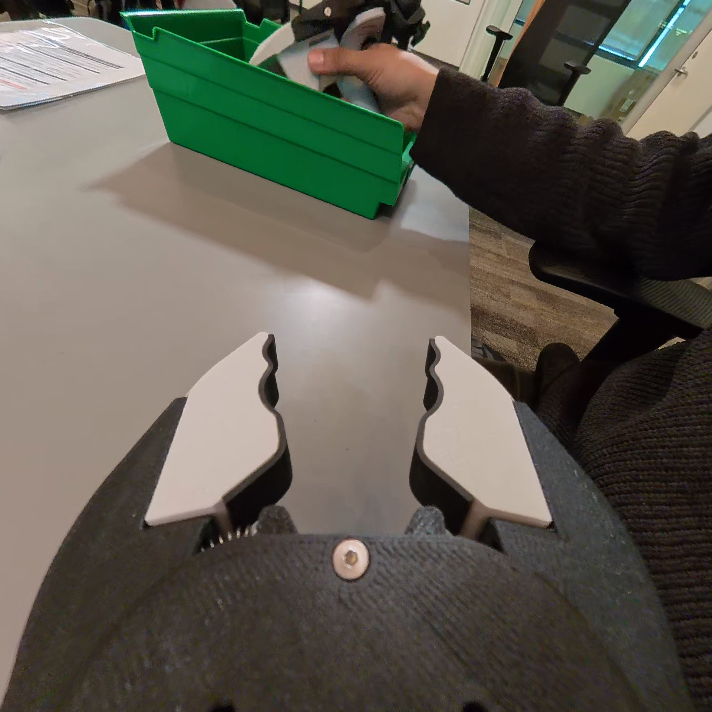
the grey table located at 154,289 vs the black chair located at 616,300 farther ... the black chair
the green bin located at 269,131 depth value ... 313 mm
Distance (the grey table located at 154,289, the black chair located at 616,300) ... 414 mm
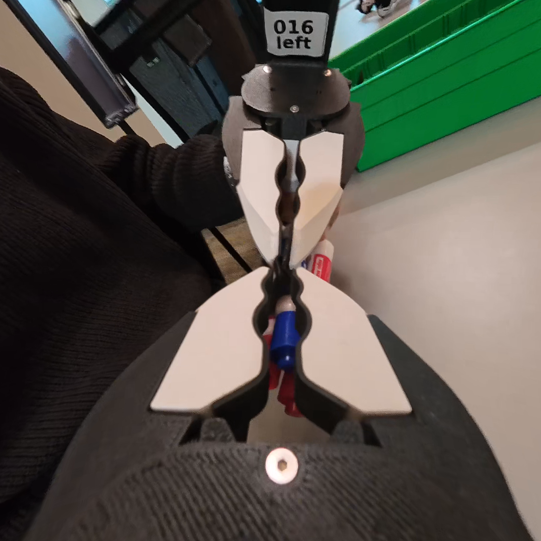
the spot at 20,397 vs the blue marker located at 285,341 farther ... the spot at 20,397
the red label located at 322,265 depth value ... 154 mm
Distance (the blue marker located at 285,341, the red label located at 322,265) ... 57 mm
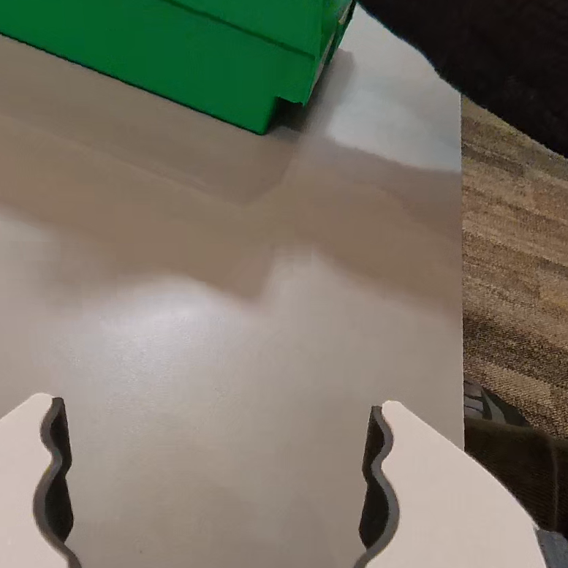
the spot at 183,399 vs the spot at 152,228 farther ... the spot at 152,228
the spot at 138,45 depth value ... 361 mm
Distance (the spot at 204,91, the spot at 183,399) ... 208 mm
